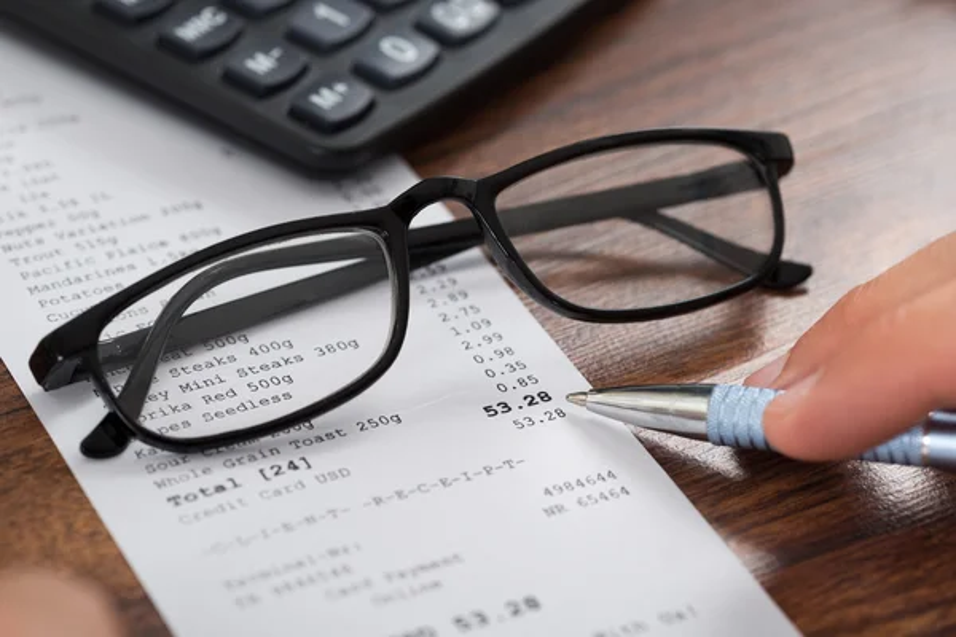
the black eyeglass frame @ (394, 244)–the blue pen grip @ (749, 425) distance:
7cm
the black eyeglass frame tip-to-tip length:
14cm
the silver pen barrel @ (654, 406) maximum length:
2cm
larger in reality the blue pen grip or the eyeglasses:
the eyeglasses
